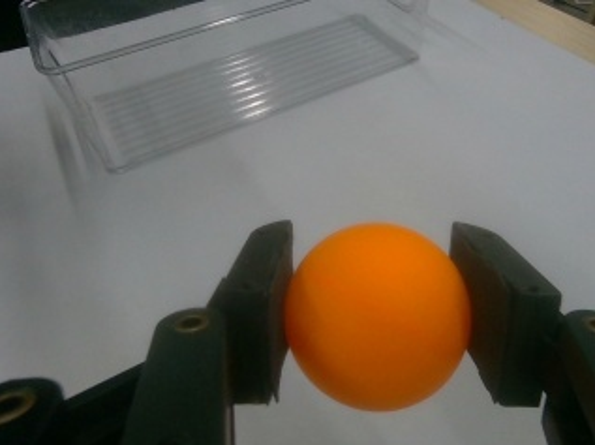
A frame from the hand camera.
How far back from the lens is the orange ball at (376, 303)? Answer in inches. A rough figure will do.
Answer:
Around 3 in.
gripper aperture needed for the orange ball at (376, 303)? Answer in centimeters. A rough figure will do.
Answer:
About 4 cm, judging by the image.
